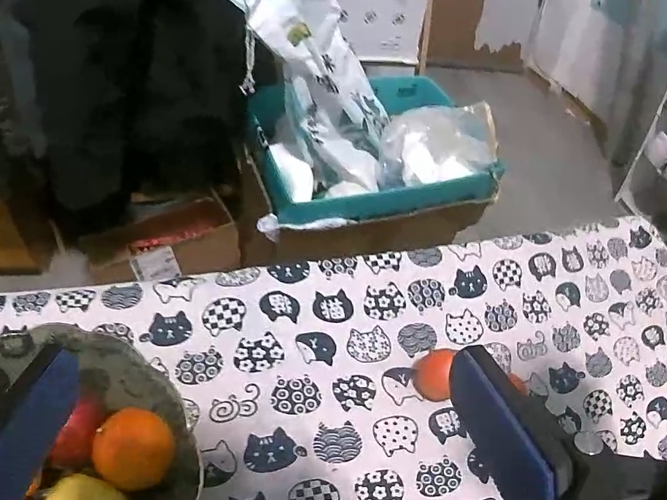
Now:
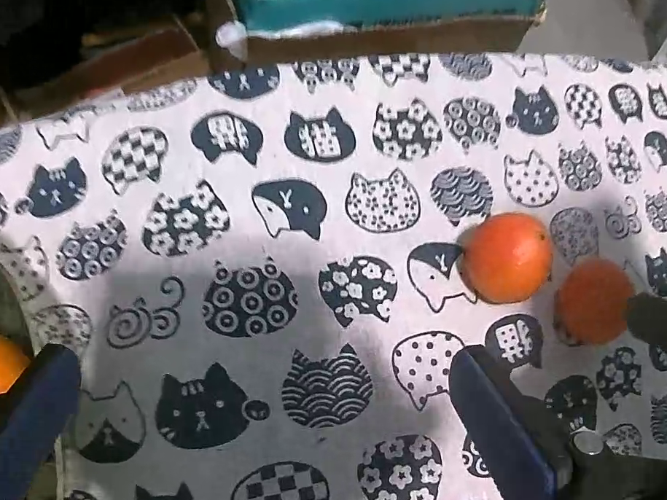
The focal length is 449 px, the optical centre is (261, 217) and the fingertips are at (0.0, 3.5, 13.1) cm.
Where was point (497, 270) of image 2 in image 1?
[436, 382]
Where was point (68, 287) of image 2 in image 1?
[183, 388]
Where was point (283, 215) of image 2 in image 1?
[312, 352]
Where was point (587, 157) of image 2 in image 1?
[506, 308]
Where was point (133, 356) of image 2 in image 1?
[228, 426]
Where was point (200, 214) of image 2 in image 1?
[266, 350]
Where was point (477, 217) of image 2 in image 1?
[425, 352]
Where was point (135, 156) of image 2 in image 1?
[225, 314]
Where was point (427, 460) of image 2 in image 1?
[394, 484]
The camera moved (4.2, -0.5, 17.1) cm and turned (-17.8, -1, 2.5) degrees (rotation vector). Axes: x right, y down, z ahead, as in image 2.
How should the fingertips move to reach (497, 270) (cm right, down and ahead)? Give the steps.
Same point in image 1: (436, 382)
Lens distortion: large, but it has little effect on this depth
Without the rotation = (436, 382) rotated by (17.8, 1, -2.5) degrees = (438, 229)
Disparity in x = 438 - 497 = -59 px
Pixels from centre = 438 - 261 = 177 px
Depth = (focal length * move right - pixels from centre * move ahead) / disparity = (449 * 4.2 - 177 * 17.1) / (-59) = (1885.8 - 3026.7) / (-59) = -1140.9 / (-59) = 19.3 cm
Right of the camera: about 11.3 cm
Down from the camera: about 2.5 cm
Offset = (right, down, depth) - fingertips = (11.3, 2.5, 19.3) - (0.0, 3.5, 13.1) = (11.3, -1.0, 6.2) cm
Would the fingertips close on that exact spot? no
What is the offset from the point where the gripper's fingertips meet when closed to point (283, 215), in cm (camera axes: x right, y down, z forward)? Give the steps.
Same point in image 1: (312, 352)
Lens distortion: too large to triangulate
Estimated depth: about 22.0 cm
Right of the camera = (x - centre x) * depth / focal length = (283 - 261) * 22.0 / 449 = 1.1 cm
Down from the camera = (y - centre y) * depth / focal length = (215 - 217) * 22.0 / 449 = -0.1 cm
Offset = (right, down, depth) - fingertips = (1.1, -0.1, 22.0) - (0.0, 3.5, 13.1) = (1.1, -3.6, 8.9) cm
Would the fingertips close on that exact spot? no
